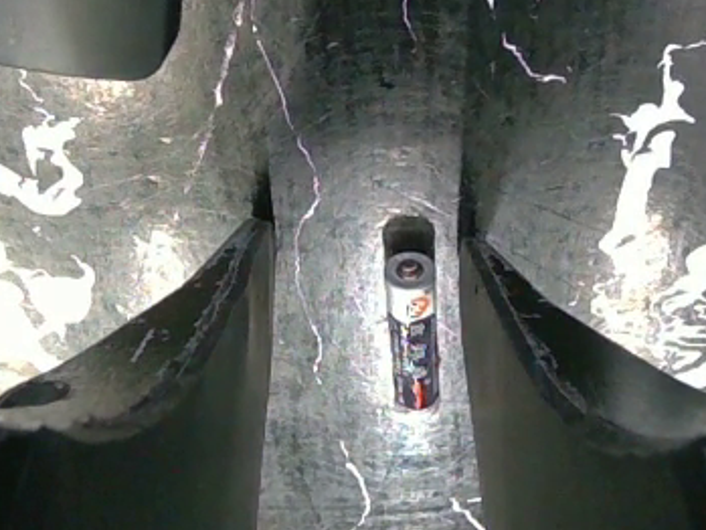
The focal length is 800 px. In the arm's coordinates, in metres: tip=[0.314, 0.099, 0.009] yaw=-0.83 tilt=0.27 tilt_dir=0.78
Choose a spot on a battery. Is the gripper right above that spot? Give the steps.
Battery: pixel (411, 272)
Spot straight below the gripper: (377, 248)
Error right in the picture ≈ 0.007 m
Error up in the picture ≈ -0.003 m
Picture right, in the arm's axes = (cos(yaw), sin(yaw)) = (cos(-0.83), sin(-0.83)) = (0.675, -0.738)
Picture up, in the arm's axes = (-sin(yaw), cos(yaw)) = (0.738, 0.675)
Move = error right × picture right + error up × picture up = 0.007 × (0.675, -0.738) + (-0.003) × (0.738, 0.675) = (0.003, -0.007) m
Target = tip + move = (0.314, 0.099) + (0.003, -0.007) = (0.317, 0.092) m
Length of the move = √(0.003² + (-0.007)²) = 0.008 m
Lined up (within 0.02 m)? 0.008 < 0.02, so yes
